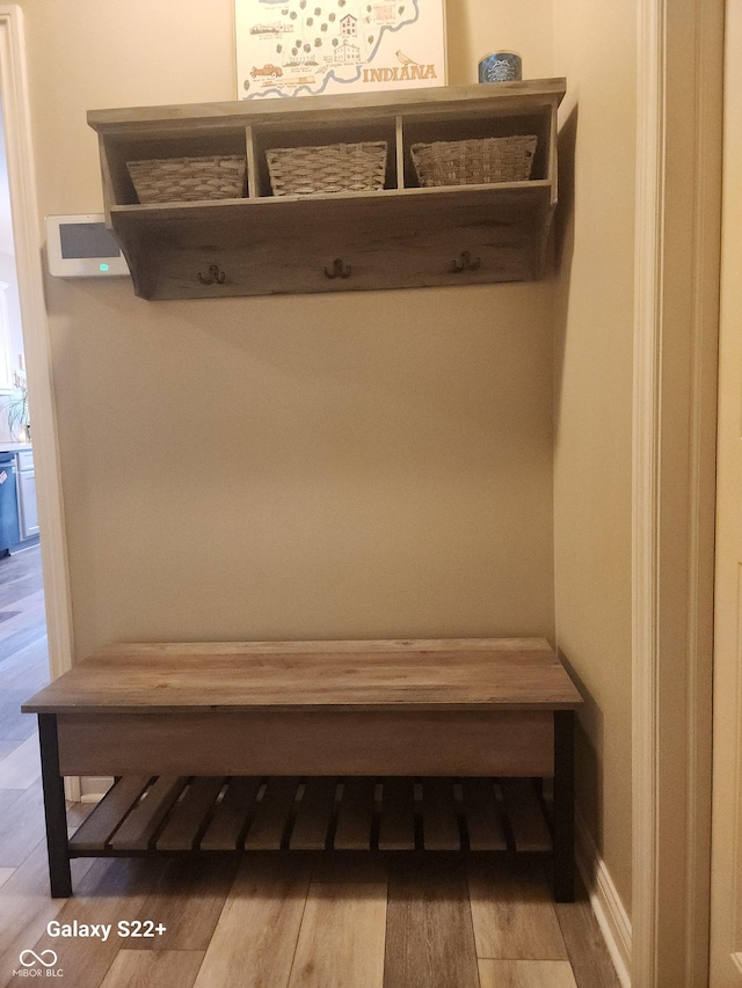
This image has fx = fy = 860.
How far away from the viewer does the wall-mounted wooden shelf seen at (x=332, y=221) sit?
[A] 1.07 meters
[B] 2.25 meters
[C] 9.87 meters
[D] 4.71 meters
B

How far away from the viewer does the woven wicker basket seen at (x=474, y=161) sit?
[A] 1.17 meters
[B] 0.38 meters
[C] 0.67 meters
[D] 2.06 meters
D

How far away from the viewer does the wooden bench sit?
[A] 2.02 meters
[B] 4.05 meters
A

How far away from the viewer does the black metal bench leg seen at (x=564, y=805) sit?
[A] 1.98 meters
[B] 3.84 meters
A

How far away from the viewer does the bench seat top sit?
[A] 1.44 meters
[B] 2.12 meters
B

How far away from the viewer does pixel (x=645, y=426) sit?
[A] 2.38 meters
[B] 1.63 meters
B

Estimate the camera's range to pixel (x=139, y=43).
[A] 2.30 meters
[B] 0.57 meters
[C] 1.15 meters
A

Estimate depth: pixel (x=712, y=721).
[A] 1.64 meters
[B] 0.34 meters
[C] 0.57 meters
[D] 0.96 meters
A

